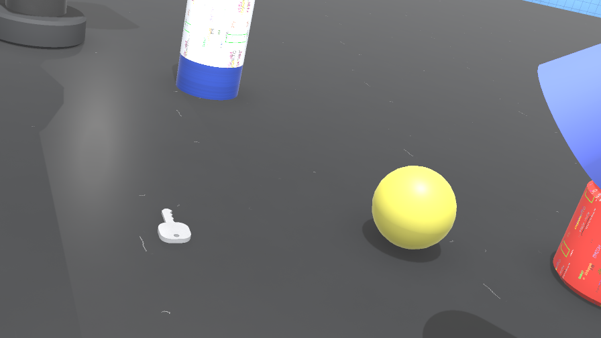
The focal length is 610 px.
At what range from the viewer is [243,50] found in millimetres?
719

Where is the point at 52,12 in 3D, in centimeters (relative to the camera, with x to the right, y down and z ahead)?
(-30.9, -19.5, 76.0)

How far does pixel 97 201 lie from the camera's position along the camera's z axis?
458mm

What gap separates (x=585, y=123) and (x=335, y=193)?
11.98 inches

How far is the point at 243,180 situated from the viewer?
0.544 metres

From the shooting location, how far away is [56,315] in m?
0.340

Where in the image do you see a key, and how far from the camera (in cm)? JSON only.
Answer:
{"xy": [172, 229], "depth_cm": 43.9}

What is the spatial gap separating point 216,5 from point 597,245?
44.8 cm

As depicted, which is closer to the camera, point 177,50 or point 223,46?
point 223,46

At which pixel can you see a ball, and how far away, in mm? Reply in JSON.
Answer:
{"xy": [414, 207], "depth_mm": 457}

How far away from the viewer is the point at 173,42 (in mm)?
909

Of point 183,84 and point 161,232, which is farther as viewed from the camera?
point 183,84

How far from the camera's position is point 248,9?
2.272 feet

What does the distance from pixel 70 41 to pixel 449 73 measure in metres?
0.670

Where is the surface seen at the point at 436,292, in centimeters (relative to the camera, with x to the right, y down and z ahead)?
(10.0, 9.0, 44.6)

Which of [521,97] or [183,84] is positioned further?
[521,97]

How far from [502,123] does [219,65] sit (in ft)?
1.444

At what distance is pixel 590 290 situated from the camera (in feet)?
1.557

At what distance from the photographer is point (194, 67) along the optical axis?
27.69 inches
